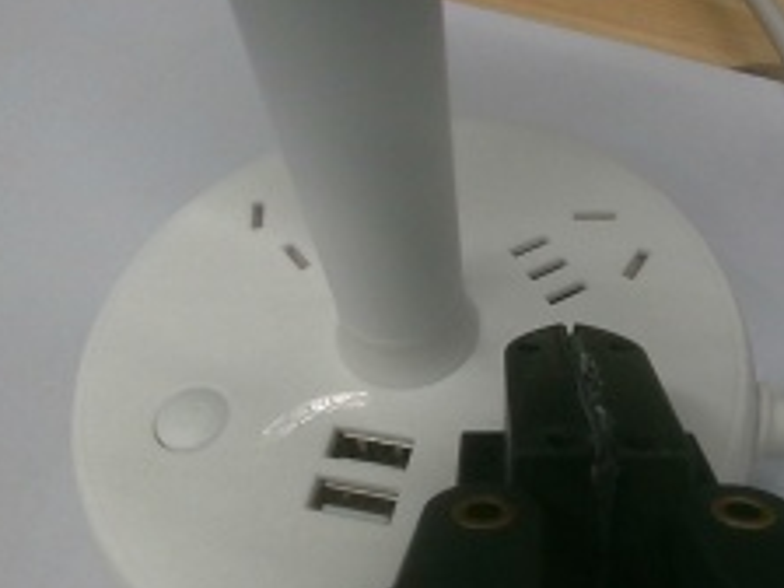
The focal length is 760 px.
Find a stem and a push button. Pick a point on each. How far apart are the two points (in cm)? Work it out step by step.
Stem: pixel (348, 145), depth ≈ 9.0 cm
Push button: pixel (187, 418), depth ≈ 12.5 cm
Offset across the image ≈ 4.8 cm
Depth offset = 12.5 − 9.0 = 3.5 cm
Total distance = √(offset across the image² + depth offset²) = √(4.8² + 3.5²) = 5.9 cm
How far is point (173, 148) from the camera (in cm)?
20.7
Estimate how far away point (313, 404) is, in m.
0.125
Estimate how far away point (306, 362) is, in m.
0.130
